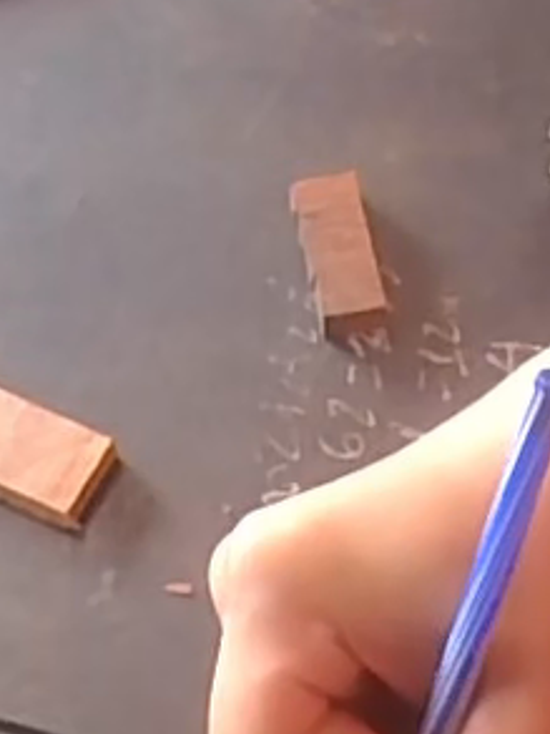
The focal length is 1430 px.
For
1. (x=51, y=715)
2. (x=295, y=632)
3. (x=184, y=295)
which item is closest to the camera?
(x=295, y=632)

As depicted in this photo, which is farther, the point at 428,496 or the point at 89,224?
the point at 89,224

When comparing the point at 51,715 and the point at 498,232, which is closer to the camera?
the point at 51,715

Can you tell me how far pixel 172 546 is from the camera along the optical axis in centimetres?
40.6

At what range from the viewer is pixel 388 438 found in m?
0.420

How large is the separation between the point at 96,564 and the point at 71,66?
197 mm

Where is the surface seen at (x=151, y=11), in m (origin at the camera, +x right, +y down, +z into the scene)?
(-0.045, -0.131, 0.521)

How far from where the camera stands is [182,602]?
0.395m

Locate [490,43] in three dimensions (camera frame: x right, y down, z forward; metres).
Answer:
(0.077, -0.115, 0.501)

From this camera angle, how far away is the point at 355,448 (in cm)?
41.9

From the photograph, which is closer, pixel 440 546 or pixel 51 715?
pixel 440 546

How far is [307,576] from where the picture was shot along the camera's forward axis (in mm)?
290

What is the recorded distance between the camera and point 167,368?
438 mm

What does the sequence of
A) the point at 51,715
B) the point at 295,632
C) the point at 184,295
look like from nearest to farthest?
the point at 295,632 → the point at 51,715 → the point at 184,295

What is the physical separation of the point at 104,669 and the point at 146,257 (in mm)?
136

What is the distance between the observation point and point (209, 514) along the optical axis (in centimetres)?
41.0

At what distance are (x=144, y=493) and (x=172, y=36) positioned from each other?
18.5cm

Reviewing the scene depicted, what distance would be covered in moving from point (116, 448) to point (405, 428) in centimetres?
8.5

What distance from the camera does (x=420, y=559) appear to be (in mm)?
293

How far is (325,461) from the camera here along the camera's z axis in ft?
1.372

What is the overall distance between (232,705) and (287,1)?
12.07 inches

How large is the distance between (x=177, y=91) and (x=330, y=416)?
0.143m

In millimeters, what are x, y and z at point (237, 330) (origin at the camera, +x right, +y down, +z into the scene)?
(-12, -11, 442)
